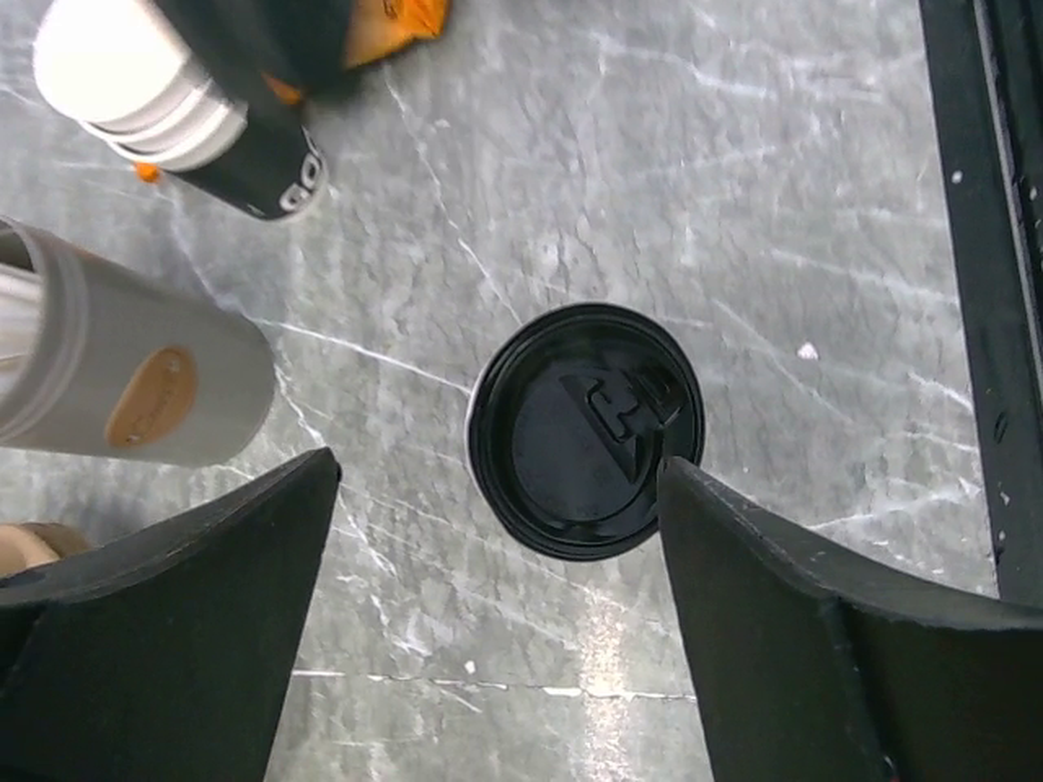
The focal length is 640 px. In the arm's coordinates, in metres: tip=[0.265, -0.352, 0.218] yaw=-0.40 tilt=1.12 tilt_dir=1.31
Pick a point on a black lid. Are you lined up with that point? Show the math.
Black lid: pixel (589, 398)
Spot straight below the gripper: (574, 496)
Error right in the picture ≈ 0.007 m
Error up in the picture ≈ 0.037 m
Picture right, in the arm's axes = (cos(yaw), sin(yaw)) = (cos(-0.40), sin(-0.40)) = (0.921, -0.389)
Picture up, in the arm's axes = (-sin(yaw), cos(yaw)) = (0.389, 0.921)
Move = error right × picture right + error up × picture up = 0.007 × (0.921, -0.389) + 0.037 × (0.389, 0.921) = (0.021, 0.031) m
Goal = tip + move = (0.265, -0.352) + (0.021, 0.031) = (0.286, -0.321) m
Length of the move = √(0.021² + 0.031²) = 0.037 m
Lined up (within 0.02 m)? 0.037 ≥ 0.02, so no
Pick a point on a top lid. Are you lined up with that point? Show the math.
Top lid: pixel (106, 56)
Spot straight below the gripper: (574, 496)
Error right in the picture ≈ -0.215 m
Error up in the picture ≈ 0.205 m
Picture right, in the arm's axes = (cos(yaw), sin(yaw)) = (cos(-0.40), sin(-0.40)) = (0.921, -0.389)
Picture up, in the arm's axes = (-sin(yaw), cos(yaw)) = (0.389, 0.921)
Move = error right × picture right + error up × picture up = -0.215 × (0.921, -0.389) + 0.205 × (0.389, 0.921) = (-0.118, 0.272) m
Goal = tip + move = (0.265, -0.352) + (-0.118, 0.272) = (0.147, -0.080) m
Length of the move = √((-0.118)² + 0.272²) = 0.296 m
Lined up (within 0.02 m)? 0.296 ≥ 0.02, so no
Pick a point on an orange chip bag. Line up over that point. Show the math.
Orange chip bag: pixel (385, 25)
Spot straight below the gripper: (574, 496)
Error right in the picture ≈ -0.135 m
Error up in the picture ≈ 0.303 m
Picture right, in the arm's axes = (cos(yaw), sin(yaw)) = (cos(-0.40), sin(-0.40)) = (0.921, -0.389)
Picture up, in the arm's axes = (-sin(yaw), cos(yaw)) = (0.389, 0.921)
Move = error right × picture right + error up × picture up = -0.135 × (0.921, -0.389) + 0.303 × (0.389, 0.921) = (-0.006, 0.332) m
Goal = tip + move = (0.265, -0.352) + (-0.006, 0.332) = (0.259, -0.020) m
Length of the move = √((-0.006)² + 0.332²) = 0.332 m
Already lined up (within 0.02 m)? 0.332 ≥ 0.02, so no
